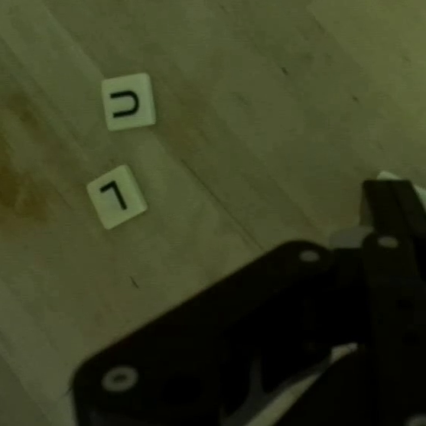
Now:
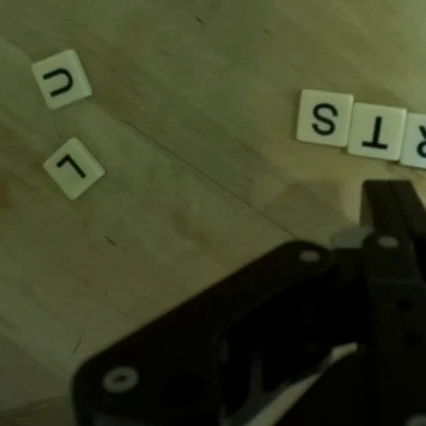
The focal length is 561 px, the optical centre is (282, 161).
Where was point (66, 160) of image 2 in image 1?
[111, 187]
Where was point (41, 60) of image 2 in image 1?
[113, 77]
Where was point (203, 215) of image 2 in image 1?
hidden
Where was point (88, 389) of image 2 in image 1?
on the gripper
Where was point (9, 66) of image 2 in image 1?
[80, 76]
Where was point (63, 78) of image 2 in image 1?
[130, 101]
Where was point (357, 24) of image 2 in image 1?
out of view
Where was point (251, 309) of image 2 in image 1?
on the gripper
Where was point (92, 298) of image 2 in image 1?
[99, 339]
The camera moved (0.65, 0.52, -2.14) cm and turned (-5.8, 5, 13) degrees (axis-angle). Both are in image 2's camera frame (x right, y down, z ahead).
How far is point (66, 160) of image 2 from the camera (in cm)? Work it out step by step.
In image 1: (111, 187)
Lens distortion: small
Without the rotation = (111, 187) rotated by (5.8, -5, -13) degrees = (61, 175)
Parallax in y = 175 − 160 = 15 px
Pixels from centre = 175 − 161 = 14 px
Depth = (focal length × move down − pixels from centre × move ahead) / parallax = (561 × 0.52 − 14 × (-2.14)) / 15 = (291.72 − (-29.96)) / 15 = 321.68 / 15 = 21.4 cm
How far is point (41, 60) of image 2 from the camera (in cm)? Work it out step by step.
In image 1: (113, 77)
Lens distortion: small
Without the rotation = (113, 77) rotated by (5.8, -5, -13) degrees = (33, 63)
Parallax in x = 33 − 41 = -8 px, too small to triangulate
Estimated depth ≈ 21.9 cm
